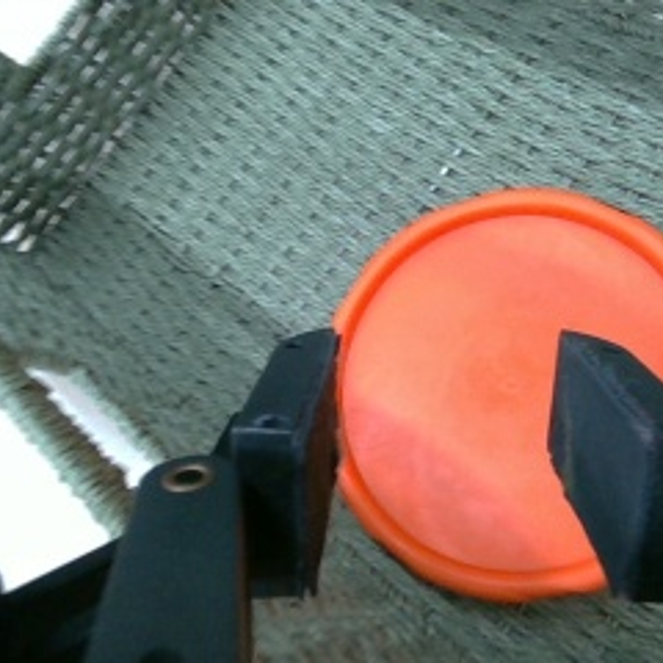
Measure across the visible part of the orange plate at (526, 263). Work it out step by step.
Physical size ≈ 14.3 cm
Opposite edges: (530, 191), (544, 594)
Apparent size = √((544 - 530)² + (594 - 191)²) = 403 px
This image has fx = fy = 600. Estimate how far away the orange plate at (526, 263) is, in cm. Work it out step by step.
Depth = focal length × physical size / apparent size = 600 × 14.3 / 403 = 21.3 cm
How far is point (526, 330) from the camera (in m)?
0.221
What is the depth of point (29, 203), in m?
0.324
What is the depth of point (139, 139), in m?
0.344
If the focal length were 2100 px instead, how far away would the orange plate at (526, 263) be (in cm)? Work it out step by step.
Depth = focal length × physical size / apparent size = 2100 × 14.3 / 403 = 74.5 cm
